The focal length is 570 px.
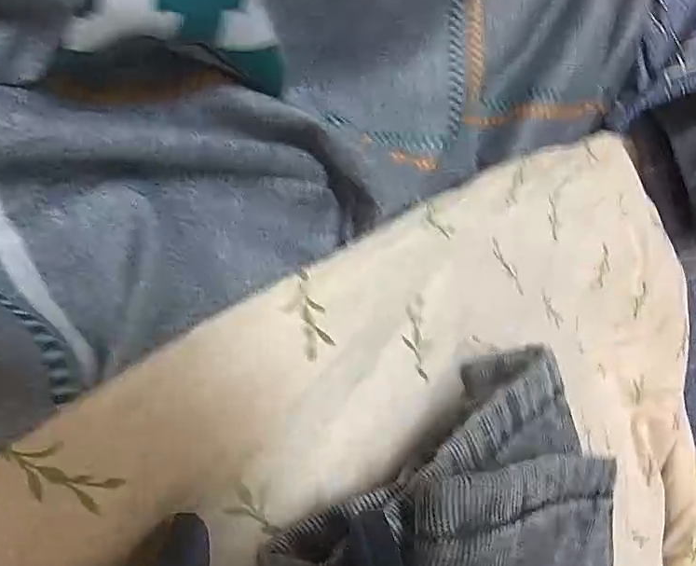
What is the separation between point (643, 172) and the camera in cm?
35.4

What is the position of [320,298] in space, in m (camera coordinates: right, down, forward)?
(-0.007, 0.004, 0.148)

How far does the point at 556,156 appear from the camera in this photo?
288mm

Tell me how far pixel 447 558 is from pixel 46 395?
0.096 metres

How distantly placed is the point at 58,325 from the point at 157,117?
53 millimetres

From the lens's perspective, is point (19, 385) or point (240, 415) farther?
point (240, 415)

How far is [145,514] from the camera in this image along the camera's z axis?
98 mm

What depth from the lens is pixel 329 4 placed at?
0.511ft

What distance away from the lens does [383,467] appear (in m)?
0.153

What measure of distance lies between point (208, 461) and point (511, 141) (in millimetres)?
209

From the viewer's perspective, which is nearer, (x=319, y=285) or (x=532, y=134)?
(x=319, y=285)

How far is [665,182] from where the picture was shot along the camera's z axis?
0.348 metres

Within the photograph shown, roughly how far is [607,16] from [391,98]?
0.207m

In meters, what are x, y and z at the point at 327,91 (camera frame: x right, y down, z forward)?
(-0.005, -0.061, 0.177)

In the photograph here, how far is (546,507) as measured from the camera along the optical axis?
0.472 ft

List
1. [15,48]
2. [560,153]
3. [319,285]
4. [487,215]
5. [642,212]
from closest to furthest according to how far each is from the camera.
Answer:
[15,48]
[319,285]
[487,215]
[560,153]
[642,212]

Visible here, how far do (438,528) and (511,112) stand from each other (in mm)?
199

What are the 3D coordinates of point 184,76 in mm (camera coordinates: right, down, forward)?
(-36, -49, 124)

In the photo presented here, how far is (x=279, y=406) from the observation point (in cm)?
12.9

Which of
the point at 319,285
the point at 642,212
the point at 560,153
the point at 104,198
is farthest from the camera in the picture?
the point at 642,212

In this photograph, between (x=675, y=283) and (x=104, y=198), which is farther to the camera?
(x=675, y=283)

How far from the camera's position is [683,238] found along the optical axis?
0.368 metres

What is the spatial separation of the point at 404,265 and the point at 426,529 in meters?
0.085
